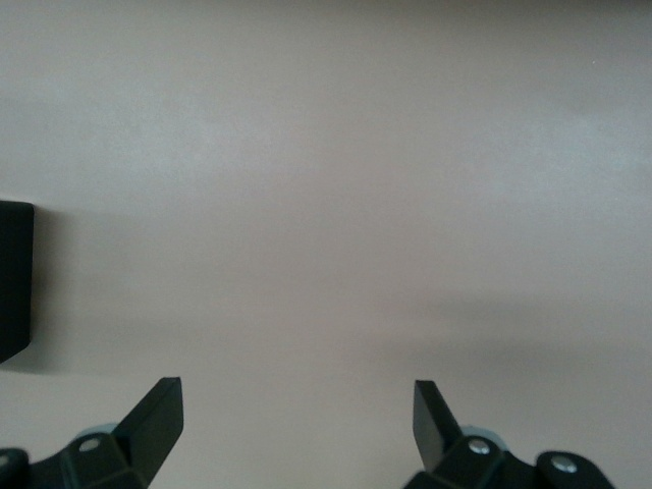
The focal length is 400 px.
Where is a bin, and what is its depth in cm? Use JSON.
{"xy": [14, 280], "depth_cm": 54.0}
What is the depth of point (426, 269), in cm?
56.8
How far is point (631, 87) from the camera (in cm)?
53.6
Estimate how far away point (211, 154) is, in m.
0.556
